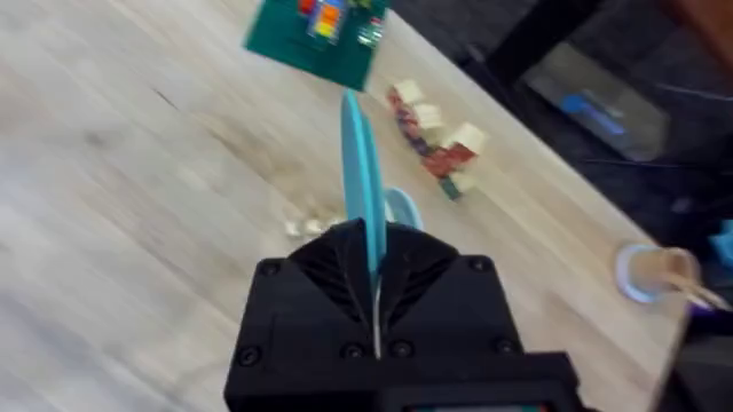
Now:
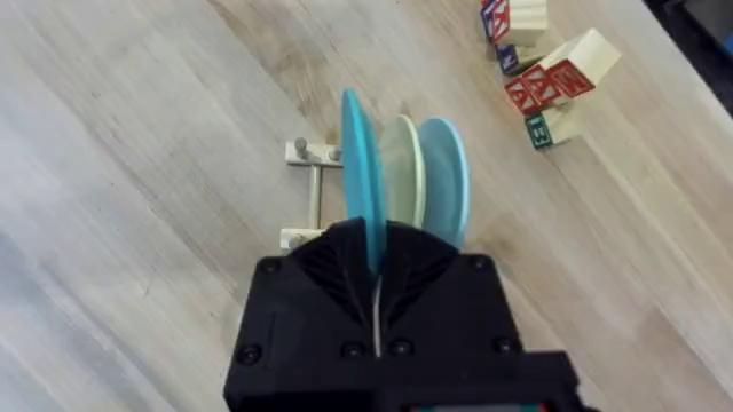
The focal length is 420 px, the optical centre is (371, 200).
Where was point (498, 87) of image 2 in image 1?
[417, 164]
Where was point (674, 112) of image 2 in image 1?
[527, 162]
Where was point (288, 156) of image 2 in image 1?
[286, 230]
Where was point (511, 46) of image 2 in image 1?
[421, 137]
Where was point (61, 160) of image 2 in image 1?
[120, 266]
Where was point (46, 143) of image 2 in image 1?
[107, 255]
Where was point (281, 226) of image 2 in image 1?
hidden
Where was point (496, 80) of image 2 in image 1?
[415, 160]
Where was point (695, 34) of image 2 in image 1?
[539, 102]
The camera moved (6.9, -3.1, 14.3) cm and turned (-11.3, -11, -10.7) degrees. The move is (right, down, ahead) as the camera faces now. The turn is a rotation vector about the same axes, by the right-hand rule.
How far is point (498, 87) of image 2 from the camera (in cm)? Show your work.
Same point in image 1: (417, 164)
Lens distortion: small
Corrected for the turn = (417, 164) rotated by (11.3, 11, 10.7) degrees = (519, 93)
Disparity in x = 519 − 498 = 21 px
Pixels from centre = 519 − 371 = 148 px
Depth = (focal length × move right − pixels from centre × move ahead) / disparity = (420 × 6.9 − 148 × 14.3) / 21 = (2898 − 2116.4) / 21 = 781.6 / 21 = 37.2 cm
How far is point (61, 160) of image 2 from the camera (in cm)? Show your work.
Same point in image 1: (120, 266)
Lens distortion: small
Corrected for the turn = (120, 266) rotated by (11.3, 11, 10.7) degrees = (220, 144)
Disparity in x = 220 − 61 = 159 px
Pixels from centre = 220 − 371 = -151 px
Depth = (focal length × move right − pixels from centre × move ahead) / disparity = (420 × 6.9 − (-151) × 14.3) / 159 = (2898 − (-2159.3)) / 159 = 5057.3 / 159 = 31.8 cm
